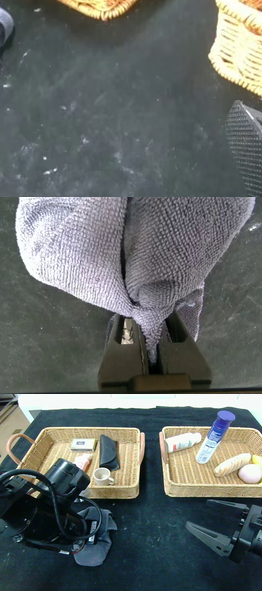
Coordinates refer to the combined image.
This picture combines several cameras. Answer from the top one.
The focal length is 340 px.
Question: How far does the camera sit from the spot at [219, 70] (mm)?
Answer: About 278 mm

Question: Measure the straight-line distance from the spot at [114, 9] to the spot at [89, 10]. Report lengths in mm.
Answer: About 24 mm

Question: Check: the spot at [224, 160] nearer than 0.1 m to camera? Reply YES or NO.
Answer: NO

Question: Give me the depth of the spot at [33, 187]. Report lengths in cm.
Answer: About 24.8 cm

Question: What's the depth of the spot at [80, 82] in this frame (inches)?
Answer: About 11.6 in

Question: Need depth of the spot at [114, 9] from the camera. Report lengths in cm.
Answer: About 32.6 cm

